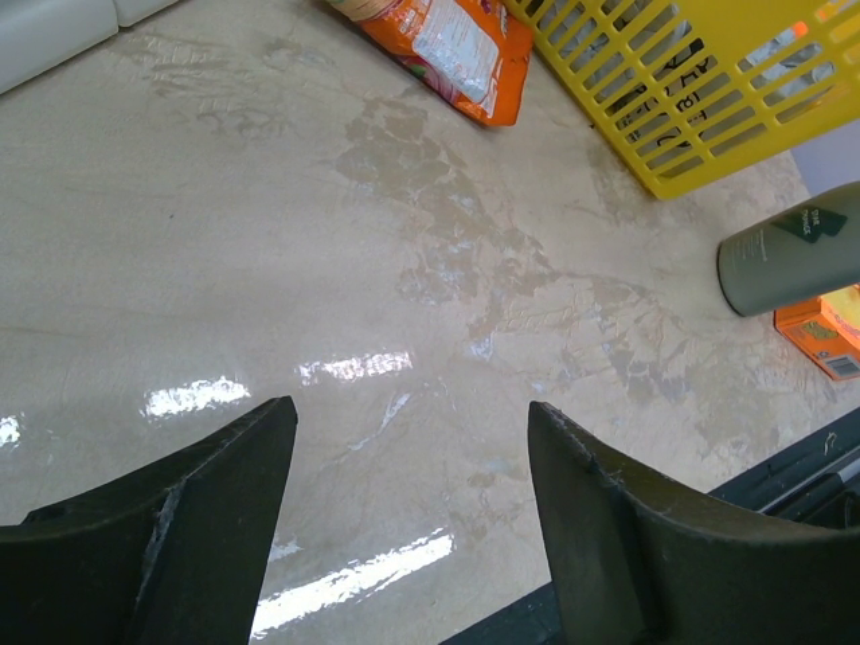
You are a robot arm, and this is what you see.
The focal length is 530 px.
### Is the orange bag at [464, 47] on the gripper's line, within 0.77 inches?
nope

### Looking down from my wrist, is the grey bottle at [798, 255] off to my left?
nope

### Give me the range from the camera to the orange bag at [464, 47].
Close to 14.1 inches.

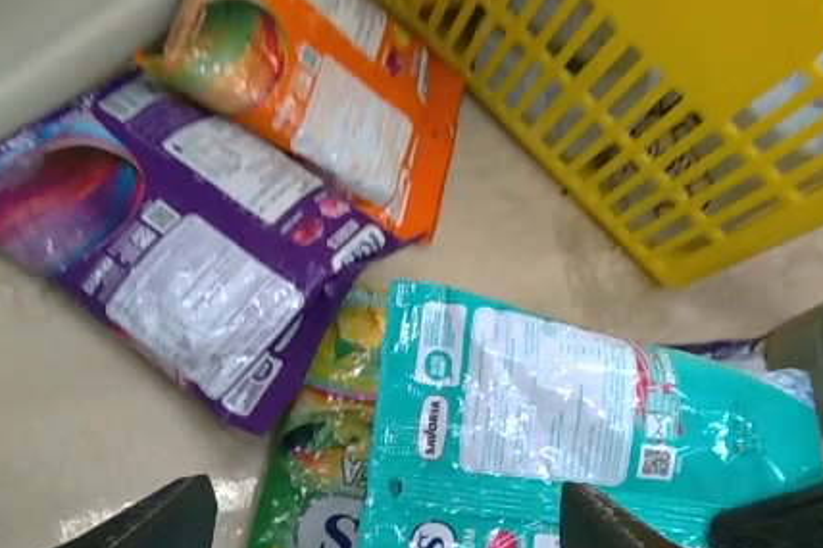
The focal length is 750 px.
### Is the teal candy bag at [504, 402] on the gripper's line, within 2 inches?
nope

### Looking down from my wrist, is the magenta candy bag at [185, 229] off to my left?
yep

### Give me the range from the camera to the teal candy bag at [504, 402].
Close to 9.9 inches.

